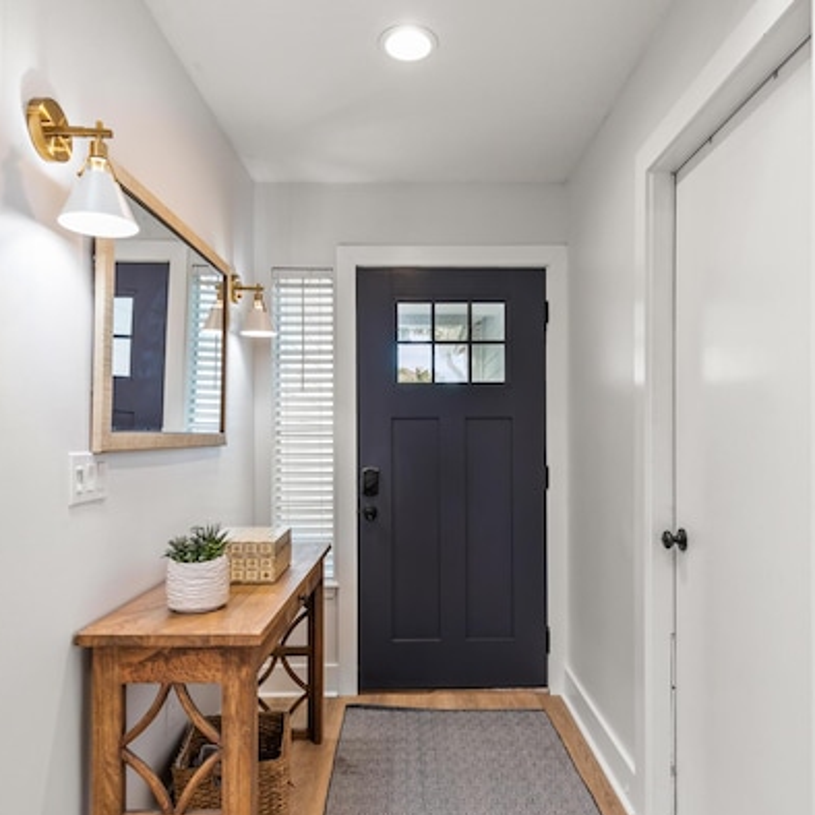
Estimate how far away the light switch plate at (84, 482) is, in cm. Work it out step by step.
Opposite edges: (85, 451), (85, 504)
True span ≈ 11.9 cm
Span in the image = 504 - 451 = 53 px
Focal length ≈ 650 px
Depth = focal length * true span / span in the image = 650 * 11.9 / 53 = 145.9 cm
